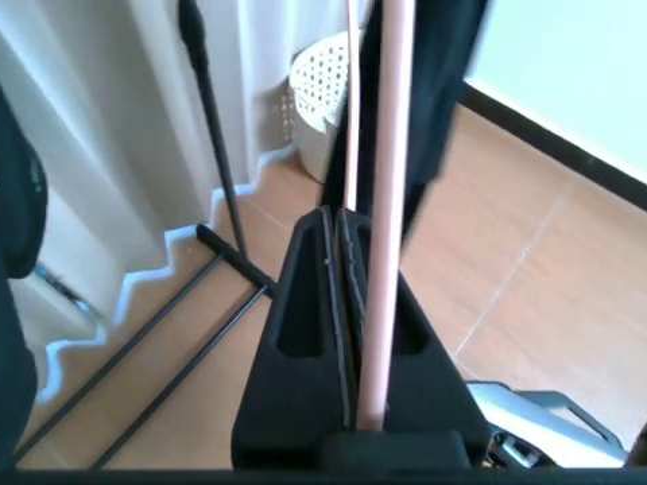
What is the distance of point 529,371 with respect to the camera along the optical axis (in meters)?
1.19

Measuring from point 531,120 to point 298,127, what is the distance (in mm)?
808

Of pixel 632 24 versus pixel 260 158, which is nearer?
pixel 632 24

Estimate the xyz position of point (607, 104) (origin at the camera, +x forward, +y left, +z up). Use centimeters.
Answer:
(131.6, -82.3, 40.2)

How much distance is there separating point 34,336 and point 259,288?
0.58 meters

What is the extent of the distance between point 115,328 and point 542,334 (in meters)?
1.18

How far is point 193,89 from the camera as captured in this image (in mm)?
1009

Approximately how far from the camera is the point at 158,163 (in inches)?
39.88

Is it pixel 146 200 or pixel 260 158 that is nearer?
pixel 146 200

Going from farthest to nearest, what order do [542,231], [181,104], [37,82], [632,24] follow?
[542,231], [632,24], [181,104], [37,82]

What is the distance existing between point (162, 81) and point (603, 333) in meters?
1.28

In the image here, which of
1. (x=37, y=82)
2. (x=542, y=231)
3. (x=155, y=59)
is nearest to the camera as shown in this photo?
(x=37, y=82)

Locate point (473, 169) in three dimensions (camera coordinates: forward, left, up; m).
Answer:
(1.513, -0.505, 0.249)

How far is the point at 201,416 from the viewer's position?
110.8cm

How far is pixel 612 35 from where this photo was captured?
118.4cm

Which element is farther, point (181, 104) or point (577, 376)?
point (577, 376)

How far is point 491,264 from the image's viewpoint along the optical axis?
1.34m

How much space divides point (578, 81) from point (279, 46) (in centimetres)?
88.6

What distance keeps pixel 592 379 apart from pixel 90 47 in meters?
1.37

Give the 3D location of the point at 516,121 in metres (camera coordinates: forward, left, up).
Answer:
(1.546, -0.663, 0.416)

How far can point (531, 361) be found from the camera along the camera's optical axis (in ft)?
3.94

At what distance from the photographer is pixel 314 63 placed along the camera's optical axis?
133.0 centimetres

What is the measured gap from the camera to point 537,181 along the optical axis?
149.5 centimetres
